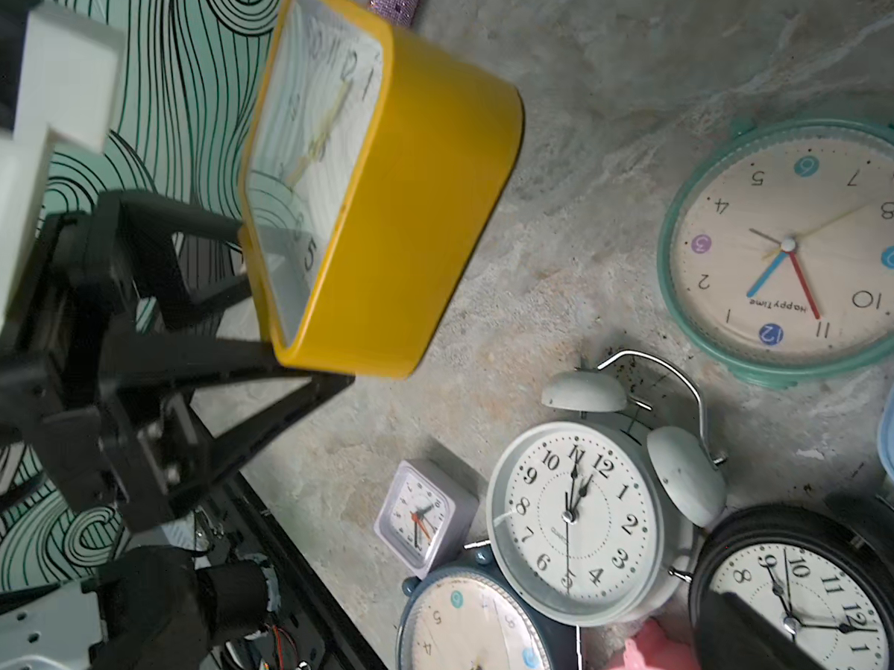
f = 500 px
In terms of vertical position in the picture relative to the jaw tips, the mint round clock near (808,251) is further up.
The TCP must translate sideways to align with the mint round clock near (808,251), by 7 inches to the right.
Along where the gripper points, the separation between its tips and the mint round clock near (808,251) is 7 inches.
